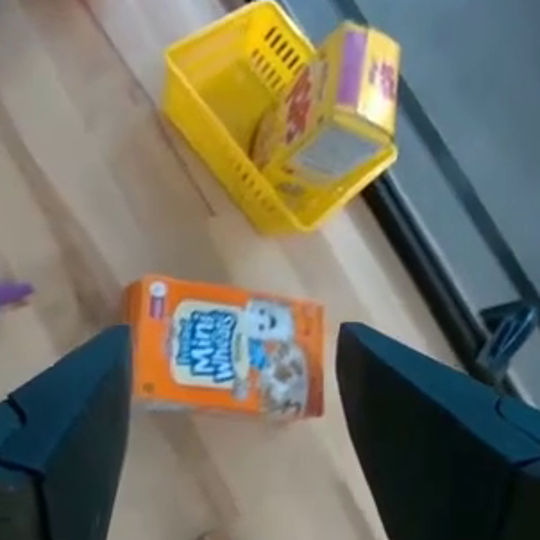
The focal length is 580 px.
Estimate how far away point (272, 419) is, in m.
0.39
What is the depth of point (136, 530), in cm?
33.6
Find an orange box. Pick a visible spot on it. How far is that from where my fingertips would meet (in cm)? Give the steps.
Where the fingertips would meet: pixel (250, 353), depth ≈ 10.9 cm
Orange box: pixel (224, 353), depth ≈ 34.3 cm
Forward = object depth - fingertip depth = 34.3 - 10.9 = 23.4 cm
Right of the fingertips ≈ 0.7 cm
Down from the fingertips ≈ 4.0 cm
Straight-line distance = √(forward² + right² + down²) = √(23.4² + 0.7² + 4.0²) = 23.7 cm
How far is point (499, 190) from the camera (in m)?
1.78
